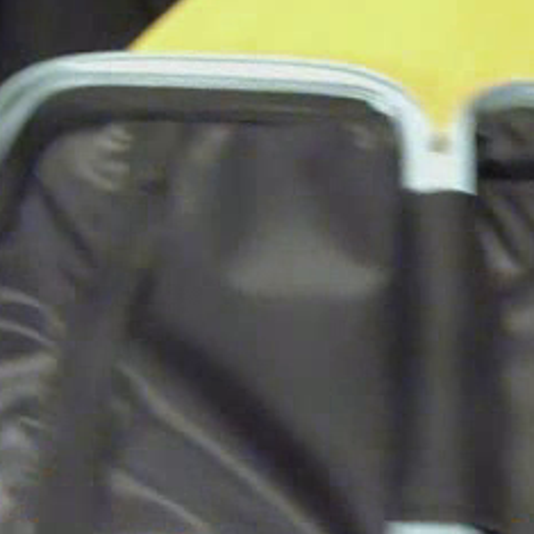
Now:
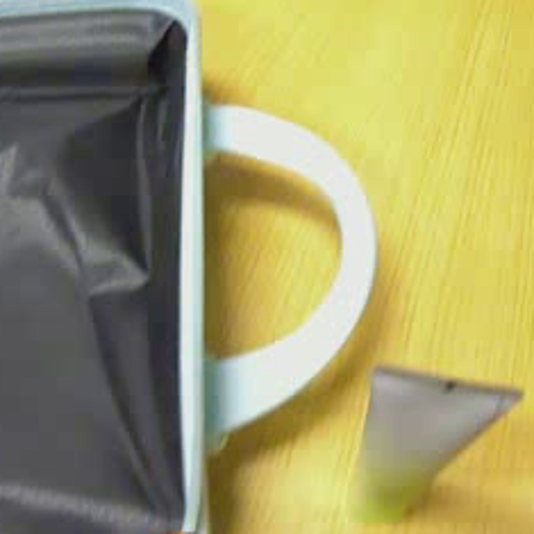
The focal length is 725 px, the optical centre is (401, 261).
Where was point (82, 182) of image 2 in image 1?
out of view
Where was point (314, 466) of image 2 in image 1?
out of view
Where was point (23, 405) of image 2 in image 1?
out of view
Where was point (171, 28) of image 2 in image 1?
out of view
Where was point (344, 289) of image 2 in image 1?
out of view
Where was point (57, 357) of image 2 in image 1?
out of view
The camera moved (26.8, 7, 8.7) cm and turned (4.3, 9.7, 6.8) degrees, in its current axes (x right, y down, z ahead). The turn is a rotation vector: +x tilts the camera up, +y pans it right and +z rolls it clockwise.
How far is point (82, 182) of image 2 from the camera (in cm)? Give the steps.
Match in image 1: out of view, so can't triangulate
Depth by eye ≈ 30.9 cm
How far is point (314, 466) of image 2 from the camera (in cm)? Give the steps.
Match in image 1: out of view, so can't triangulate
Depth by eye ≈ 27.3 cm
